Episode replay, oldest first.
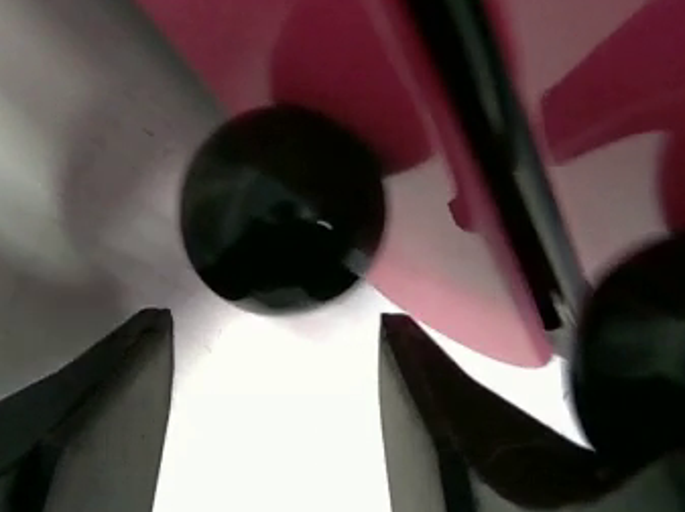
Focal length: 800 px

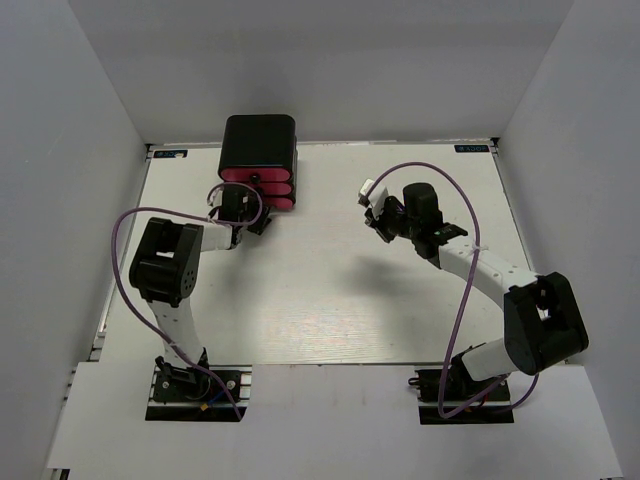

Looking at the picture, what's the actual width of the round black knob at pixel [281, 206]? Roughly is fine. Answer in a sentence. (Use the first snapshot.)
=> From the image, the width of the round black knob at pixel [281, 206] is estimated at 1 inch.
